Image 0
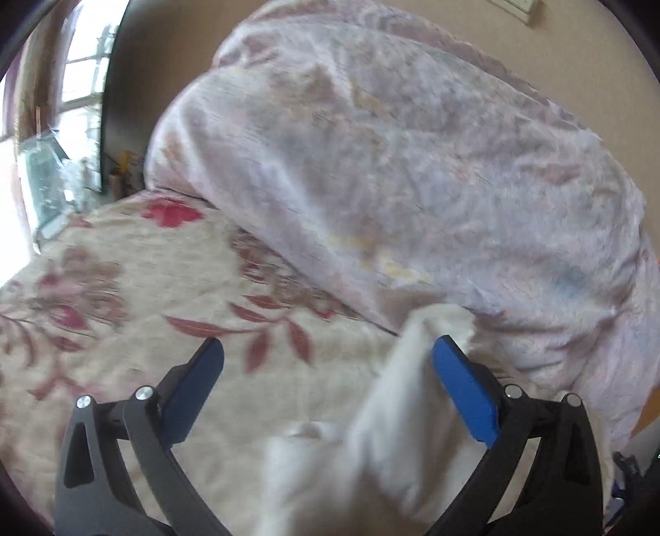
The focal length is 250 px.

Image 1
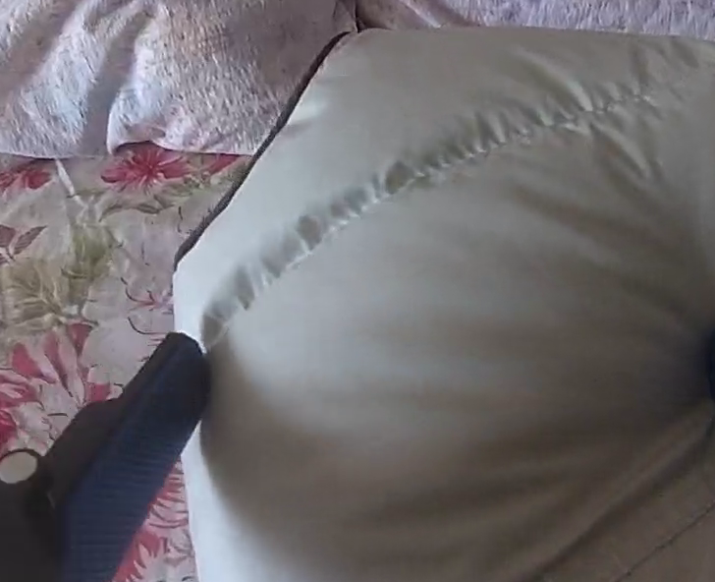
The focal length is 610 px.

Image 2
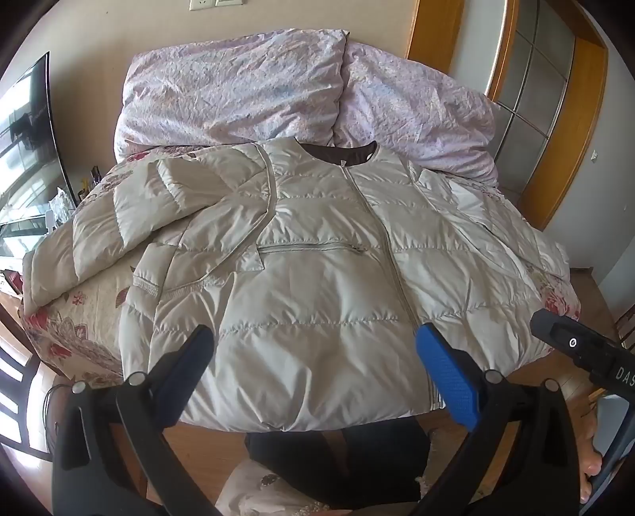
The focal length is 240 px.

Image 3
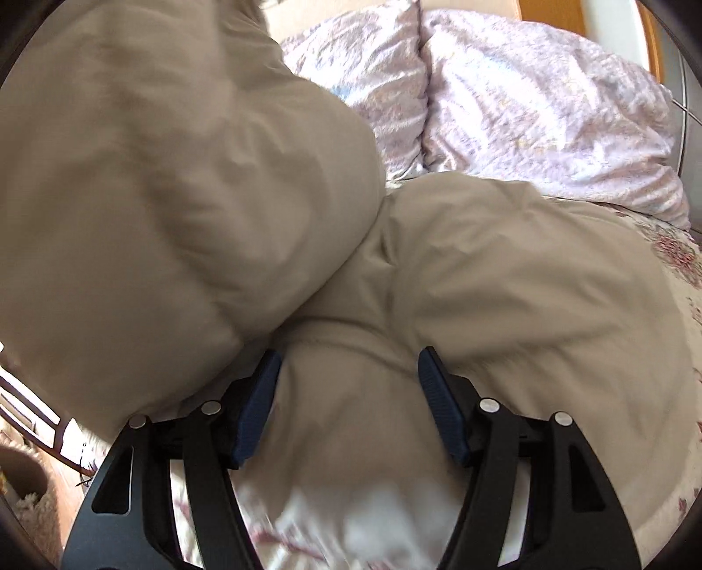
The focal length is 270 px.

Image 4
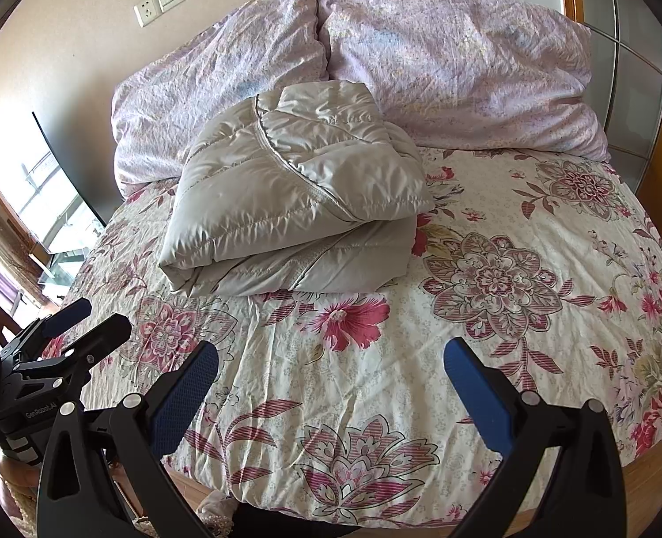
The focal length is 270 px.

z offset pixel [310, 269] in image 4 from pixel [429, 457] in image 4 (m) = 0.089
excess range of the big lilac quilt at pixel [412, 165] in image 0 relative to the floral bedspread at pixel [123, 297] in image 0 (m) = 0.049
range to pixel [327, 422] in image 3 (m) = 0.091
